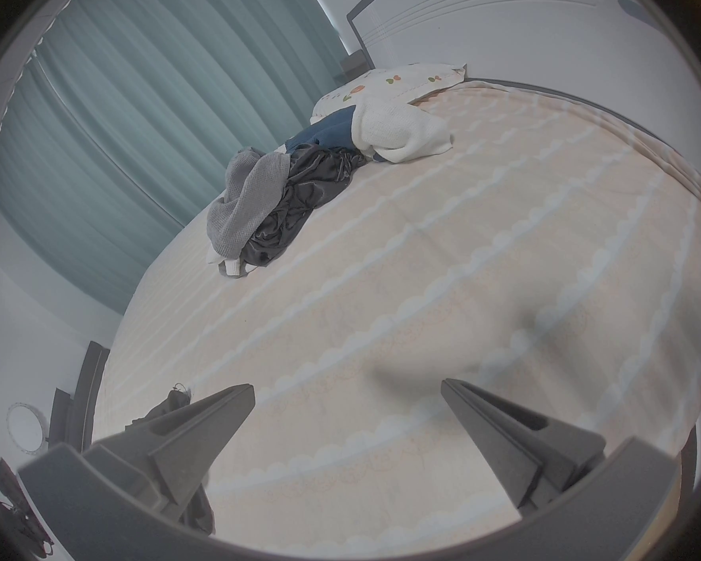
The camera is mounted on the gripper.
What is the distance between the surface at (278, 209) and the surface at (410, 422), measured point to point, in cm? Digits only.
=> 32.3
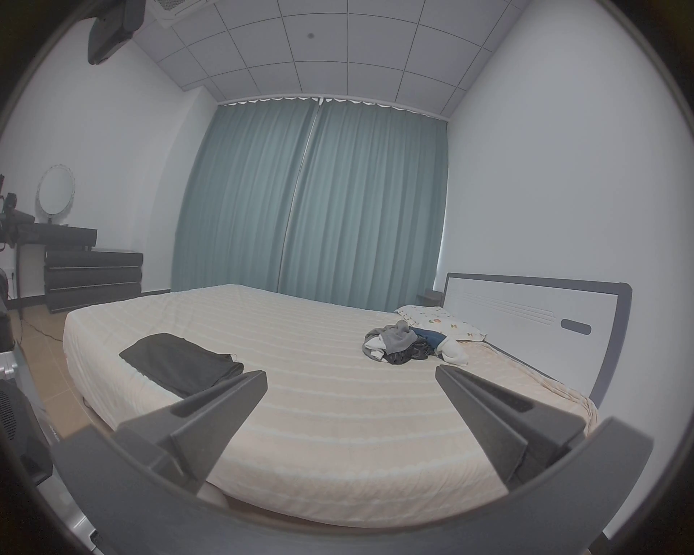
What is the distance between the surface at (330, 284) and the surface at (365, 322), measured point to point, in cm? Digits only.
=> 83.6
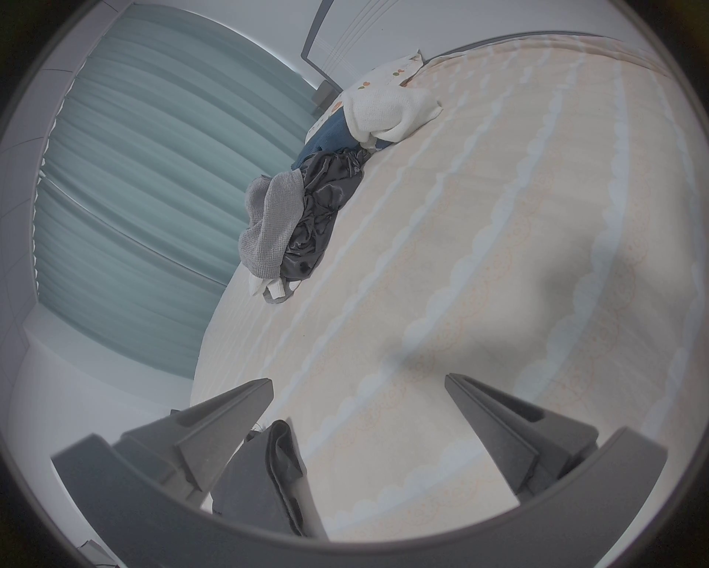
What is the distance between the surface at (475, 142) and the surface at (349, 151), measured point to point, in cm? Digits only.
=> 23.2
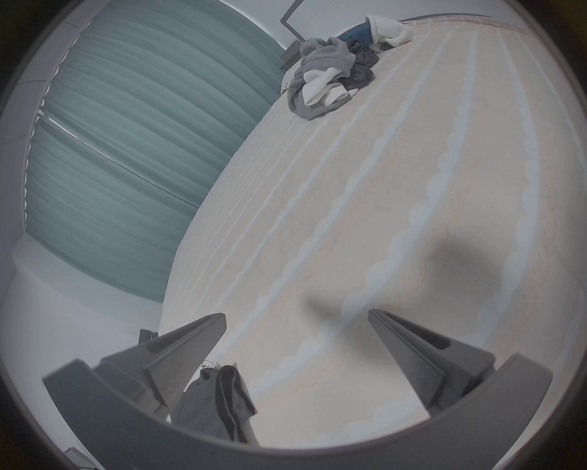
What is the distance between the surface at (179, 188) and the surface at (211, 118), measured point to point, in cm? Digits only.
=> 69.1
